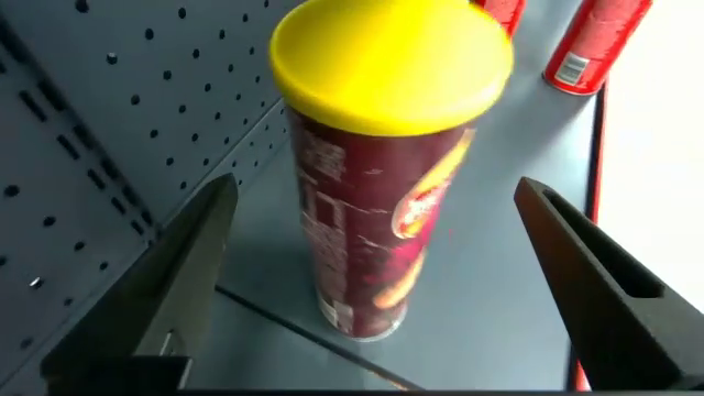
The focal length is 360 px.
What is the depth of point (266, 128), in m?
0.334
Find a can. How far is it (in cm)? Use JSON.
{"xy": [605, 22], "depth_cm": 37.2}
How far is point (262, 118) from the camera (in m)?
0.320
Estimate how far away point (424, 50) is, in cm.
9.7
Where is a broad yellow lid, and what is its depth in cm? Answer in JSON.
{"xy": [392, 66], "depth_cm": 9.5}
